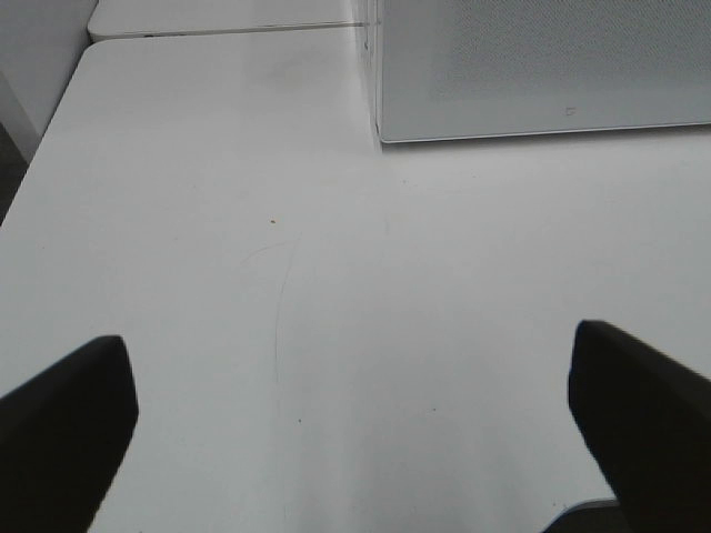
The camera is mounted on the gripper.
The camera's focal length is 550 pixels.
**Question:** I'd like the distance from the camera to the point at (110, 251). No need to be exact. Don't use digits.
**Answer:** forty-seven centimetres

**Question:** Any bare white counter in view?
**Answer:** yes

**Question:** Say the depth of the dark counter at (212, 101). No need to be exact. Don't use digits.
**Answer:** not in view

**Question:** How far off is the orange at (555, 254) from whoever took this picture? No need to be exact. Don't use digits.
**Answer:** not found

